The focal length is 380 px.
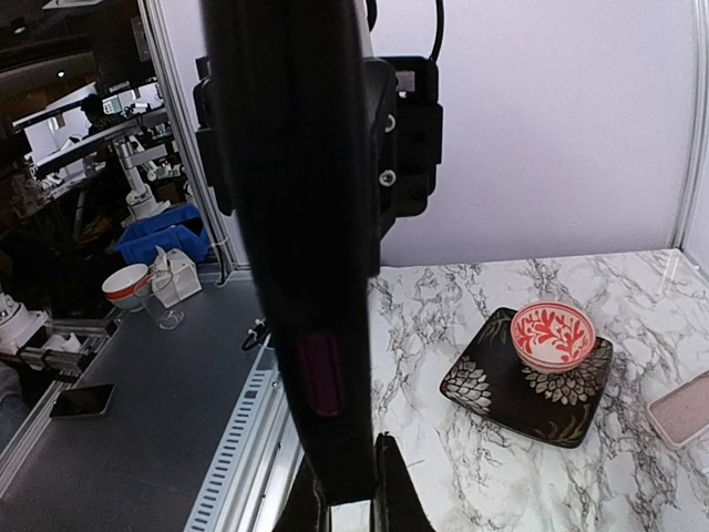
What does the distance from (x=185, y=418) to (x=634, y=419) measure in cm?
61.1

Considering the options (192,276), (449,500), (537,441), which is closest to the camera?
(449,500)

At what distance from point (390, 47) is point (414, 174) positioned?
515mm

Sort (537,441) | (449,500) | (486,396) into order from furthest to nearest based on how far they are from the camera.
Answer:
1. (486,396)
2. (537,441)
3. (449,500)

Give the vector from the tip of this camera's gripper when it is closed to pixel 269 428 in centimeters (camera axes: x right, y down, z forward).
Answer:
(-10.1, 16.5, 37.3)

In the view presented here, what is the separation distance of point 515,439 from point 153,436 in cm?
49.0

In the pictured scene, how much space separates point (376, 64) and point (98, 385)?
716mm

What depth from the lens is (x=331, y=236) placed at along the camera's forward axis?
49 millimetres

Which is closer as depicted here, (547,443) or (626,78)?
(547,443)

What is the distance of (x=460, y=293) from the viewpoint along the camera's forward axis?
25.23 inches

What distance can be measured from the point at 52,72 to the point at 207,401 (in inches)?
198.47

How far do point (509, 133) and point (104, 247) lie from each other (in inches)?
125.35

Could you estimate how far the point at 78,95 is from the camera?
9.729 feet

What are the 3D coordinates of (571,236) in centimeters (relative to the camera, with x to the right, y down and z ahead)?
(46.1, -5.5, 68.8)

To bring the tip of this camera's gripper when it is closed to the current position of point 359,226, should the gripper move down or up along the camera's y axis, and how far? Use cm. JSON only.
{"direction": "up", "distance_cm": 5.7}

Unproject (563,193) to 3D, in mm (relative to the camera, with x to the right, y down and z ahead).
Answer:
(420, -135, 648)

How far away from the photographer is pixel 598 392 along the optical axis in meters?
0.377

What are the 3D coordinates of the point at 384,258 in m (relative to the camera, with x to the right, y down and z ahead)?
(0.081, -0.010, 0.782)

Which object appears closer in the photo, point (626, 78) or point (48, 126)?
point (626, 78)

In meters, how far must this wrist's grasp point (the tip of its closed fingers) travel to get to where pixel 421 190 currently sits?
0.117

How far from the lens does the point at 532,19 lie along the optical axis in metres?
0.499

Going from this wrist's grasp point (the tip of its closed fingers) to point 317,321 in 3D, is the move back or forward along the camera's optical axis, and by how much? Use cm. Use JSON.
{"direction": "back", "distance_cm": 3.9}

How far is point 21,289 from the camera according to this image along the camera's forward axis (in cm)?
218.5

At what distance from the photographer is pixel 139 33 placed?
0.678m

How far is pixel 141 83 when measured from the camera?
29.04 inches

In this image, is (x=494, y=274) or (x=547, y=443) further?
(x=494, y=274)

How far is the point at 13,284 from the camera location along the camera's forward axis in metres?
2.141
